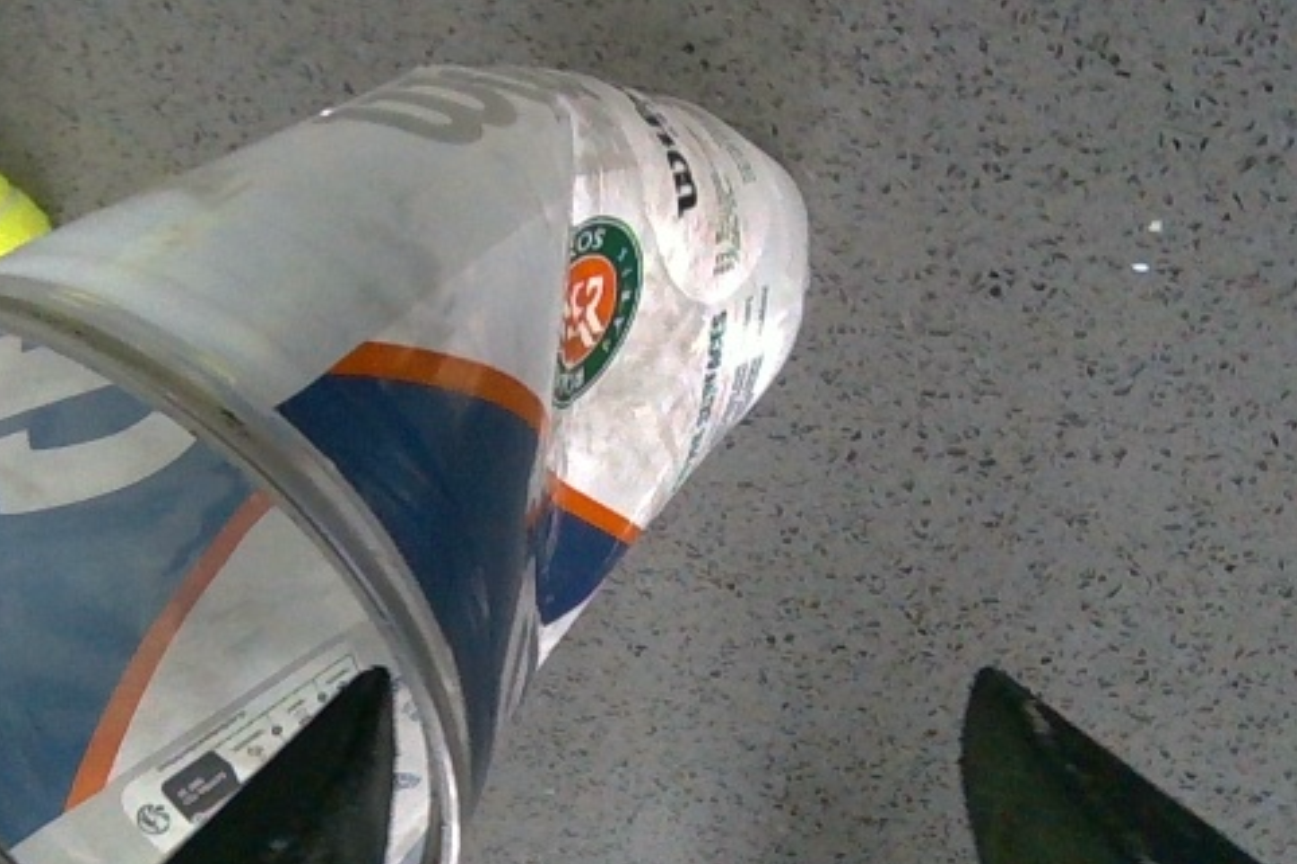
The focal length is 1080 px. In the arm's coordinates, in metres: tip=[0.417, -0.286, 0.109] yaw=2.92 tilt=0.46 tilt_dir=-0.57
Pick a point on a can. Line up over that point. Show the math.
Can: at (345, 402)
Where the gripper would land: (923, 330)
Gap right in the picture: about -0.026 m
Gap up in the picture: about 0.030 m (as if seen from straight overhead; perspective puts the point's pixel below the landing spot)
Picture right, in the arm's axes = (cos(yaw), sin(yaw)) = (cos(2.92), sin(2.92)) = (-0.976, 0.220)
Picture up, in the arm's axes = (-sin(yaw), cos(yaw)) = (-0.220, -0.976)
Move = gap right * picture right + gap up * picture up = -0.026 * (-0.976, 0.220) + 0.030 * (-0.220, -0.976) = (0.019, -0.035) m
New position = tip + move = (0.417, -0.286) + (0.019, -0.035) = (0.436, -0.321) m
Length of the move = sqrt(0.019^2 + (-0.035)^2) = 0.040 m
Already lined up (within 0.02 m)? 0.040 >= 0.02, so no
